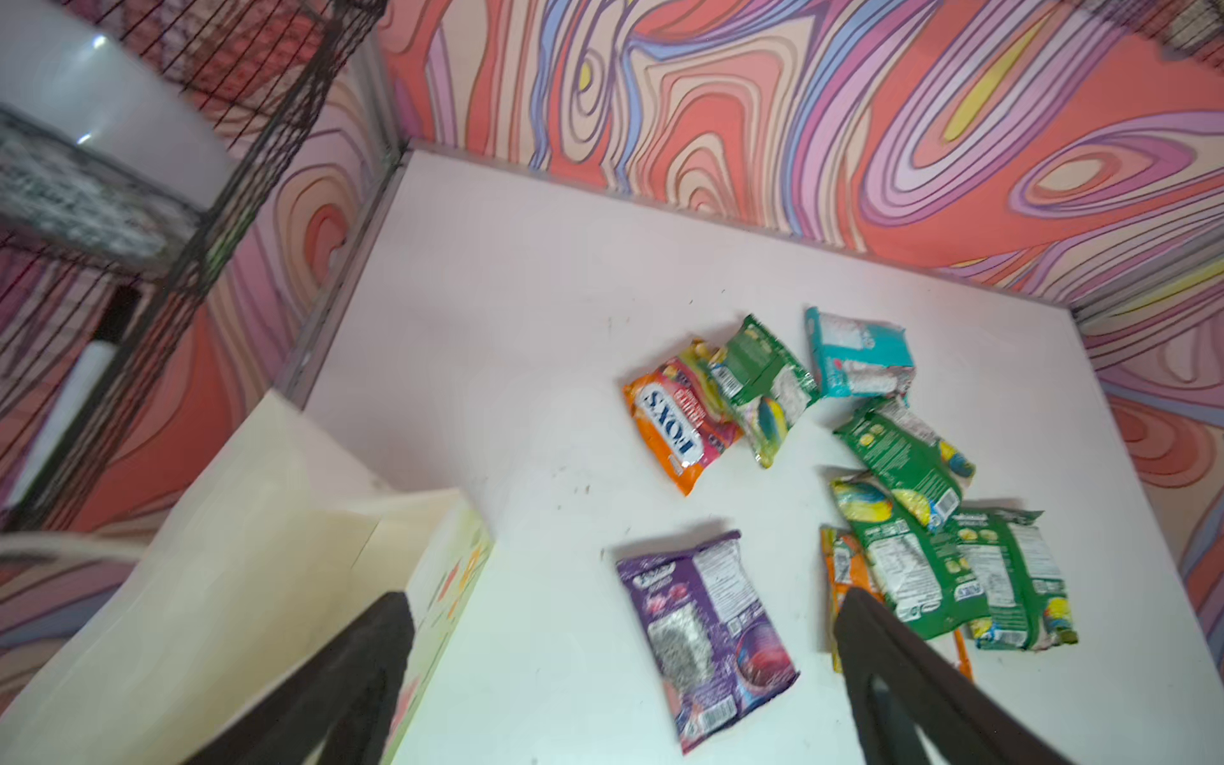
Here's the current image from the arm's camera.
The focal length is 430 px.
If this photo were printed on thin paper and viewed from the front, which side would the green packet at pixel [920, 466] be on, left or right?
right
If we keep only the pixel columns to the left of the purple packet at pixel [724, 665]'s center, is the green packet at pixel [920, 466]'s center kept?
no
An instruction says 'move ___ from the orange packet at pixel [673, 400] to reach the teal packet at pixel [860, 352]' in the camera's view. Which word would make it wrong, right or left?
left
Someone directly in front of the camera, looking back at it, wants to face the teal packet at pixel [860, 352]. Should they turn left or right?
left
